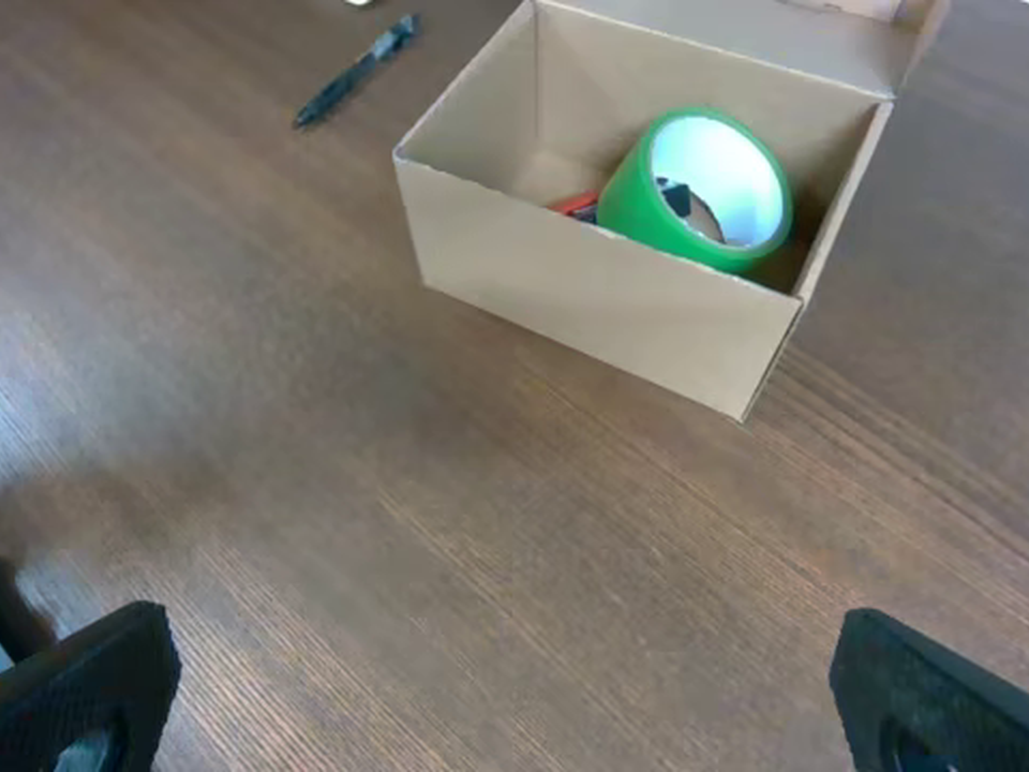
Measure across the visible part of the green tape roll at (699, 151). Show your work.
Actual size ≈ 8.9 cm
Edge pixels: (629, 155), (790, 224)
Size in pixels = √((790 - 629)² + (224 - 155)²) = 175 px
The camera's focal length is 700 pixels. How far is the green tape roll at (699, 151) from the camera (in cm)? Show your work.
Distance from the camera = focal length · actual size / size in pixels = 700 · 8.9 / 175 = 35.6 cm
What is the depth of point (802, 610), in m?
0.30
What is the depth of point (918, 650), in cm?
7.7
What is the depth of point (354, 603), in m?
0.32
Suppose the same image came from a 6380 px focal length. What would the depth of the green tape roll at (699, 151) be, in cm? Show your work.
Distance from the camera = focal length · actual size / size in pixels = 6380 · 8.9 / 175 = 324.5 cm
